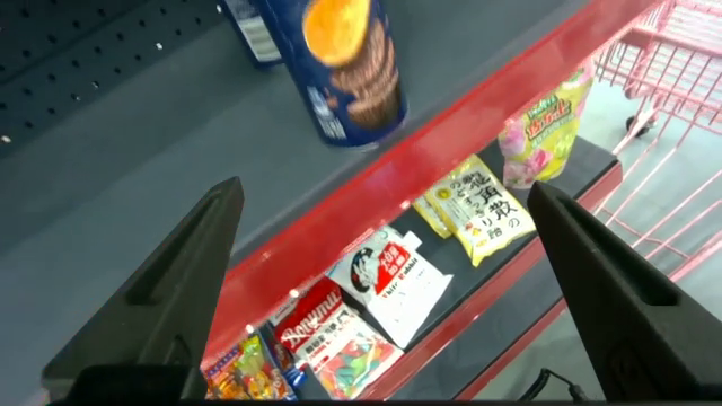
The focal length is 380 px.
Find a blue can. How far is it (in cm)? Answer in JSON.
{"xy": [329, 33], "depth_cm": 17.8}
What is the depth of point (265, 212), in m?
0.237
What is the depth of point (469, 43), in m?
0.273
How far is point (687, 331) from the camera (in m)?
0.072
